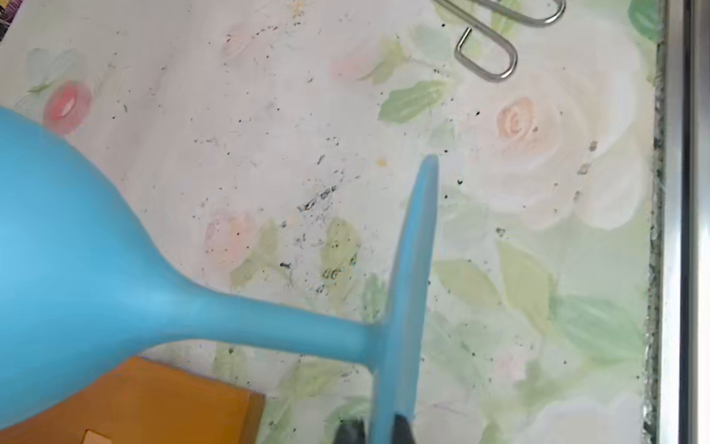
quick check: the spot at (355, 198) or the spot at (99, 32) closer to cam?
the spot at (355, 198)
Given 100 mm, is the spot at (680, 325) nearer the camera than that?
nope
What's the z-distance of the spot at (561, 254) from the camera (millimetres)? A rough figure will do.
~308 mm
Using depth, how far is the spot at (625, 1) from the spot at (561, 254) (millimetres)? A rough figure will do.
~168 mm
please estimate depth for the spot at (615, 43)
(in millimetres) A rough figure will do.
~329 mm
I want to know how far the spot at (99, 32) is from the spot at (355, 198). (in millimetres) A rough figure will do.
~376 mm
